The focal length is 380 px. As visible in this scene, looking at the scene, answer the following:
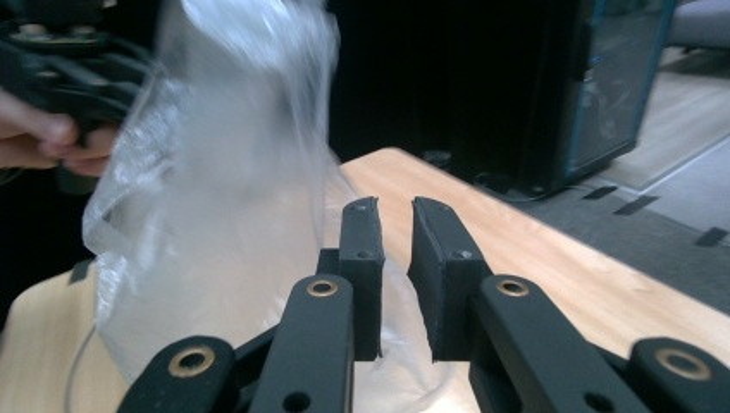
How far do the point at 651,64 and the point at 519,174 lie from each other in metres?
0.748

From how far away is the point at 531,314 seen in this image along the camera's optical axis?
6.4 centimetres

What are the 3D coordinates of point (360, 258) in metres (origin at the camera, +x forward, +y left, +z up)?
(0.078, 0.001, -0.011)

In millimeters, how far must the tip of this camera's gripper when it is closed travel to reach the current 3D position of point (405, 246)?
352

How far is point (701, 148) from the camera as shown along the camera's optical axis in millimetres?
1729

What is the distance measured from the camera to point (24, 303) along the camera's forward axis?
0.465 meters

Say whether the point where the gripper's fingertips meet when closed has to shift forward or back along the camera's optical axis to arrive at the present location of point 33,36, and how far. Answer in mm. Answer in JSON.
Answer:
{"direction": "forward", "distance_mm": 104}

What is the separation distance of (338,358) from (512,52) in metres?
1.390

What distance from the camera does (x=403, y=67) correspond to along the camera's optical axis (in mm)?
1427

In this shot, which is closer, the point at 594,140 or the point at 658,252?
the point at 658,252

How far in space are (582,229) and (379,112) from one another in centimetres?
87.4

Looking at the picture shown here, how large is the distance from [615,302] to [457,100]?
124.9 centimetres

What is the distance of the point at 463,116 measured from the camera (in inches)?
59.11

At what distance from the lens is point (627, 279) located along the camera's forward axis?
373 mm

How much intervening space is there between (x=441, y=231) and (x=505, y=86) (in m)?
1.383

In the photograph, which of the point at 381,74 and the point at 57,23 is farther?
the point at 381,74

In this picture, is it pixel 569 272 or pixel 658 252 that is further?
pixel 658 252

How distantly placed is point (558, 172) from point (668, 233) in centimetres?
41.4

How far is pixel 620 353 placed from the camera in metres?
0.309

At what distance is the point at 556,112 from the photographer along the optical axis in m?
1.286

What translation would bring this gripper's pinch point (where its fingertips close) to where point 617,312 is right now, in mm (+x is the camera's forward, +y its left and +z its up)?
(231, -225, -92)

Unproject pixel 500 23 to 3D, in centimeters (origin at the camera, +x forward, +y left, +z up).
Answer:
(121.8, -44.5, 60.0)

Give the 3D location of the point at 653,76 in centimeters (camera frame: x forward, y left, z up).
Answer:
(157.1, -122.4, 54.9)

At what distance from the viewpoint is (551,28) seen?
1140mm

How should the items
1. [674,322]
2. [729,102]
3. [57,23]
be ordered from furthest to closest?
[729,102], [674,322], [57,23]

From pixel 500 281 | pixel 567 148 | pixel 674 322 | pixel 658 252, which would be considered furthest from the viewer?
pixel 567 148

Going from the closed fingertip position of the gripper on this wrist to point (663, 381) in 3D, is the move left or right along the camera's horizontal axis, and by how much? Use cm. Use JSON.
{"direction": "right", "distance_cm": 3.1}
